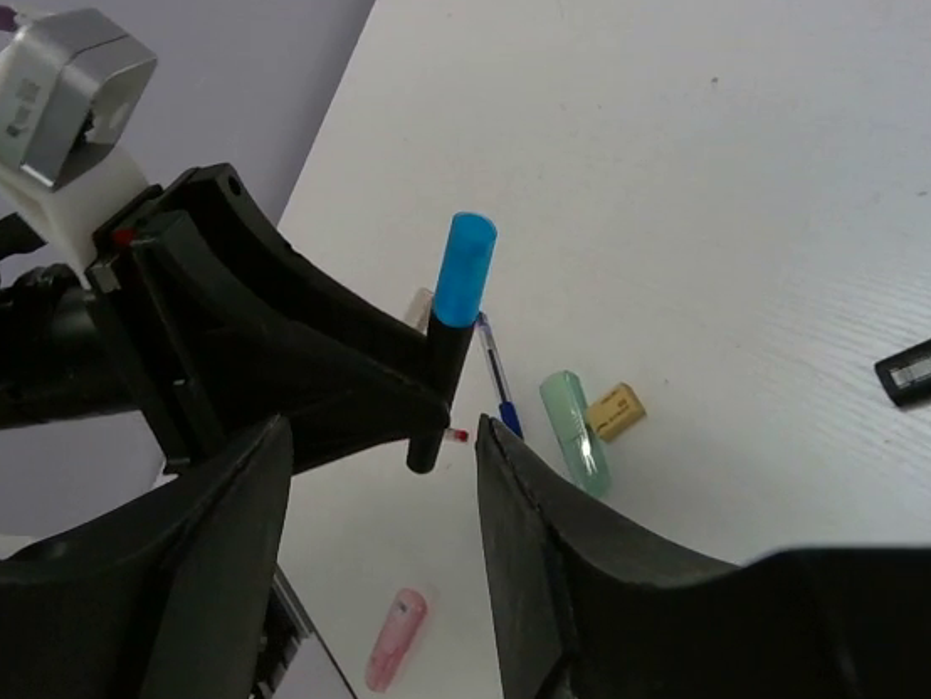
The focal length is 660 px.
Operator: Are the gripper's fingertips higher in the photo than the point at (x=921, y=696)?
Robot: yes
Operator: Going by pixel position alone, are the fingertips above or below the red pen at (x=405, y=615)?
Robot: above
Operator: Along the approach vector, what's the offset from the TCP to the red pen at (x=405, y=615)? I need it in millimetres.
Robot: 81
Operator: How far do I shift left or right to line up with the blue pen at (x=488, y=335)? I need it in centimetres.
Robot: 6.4 right
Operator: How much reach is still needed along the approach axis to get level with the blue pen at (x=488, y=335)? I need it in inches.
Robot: 10.3
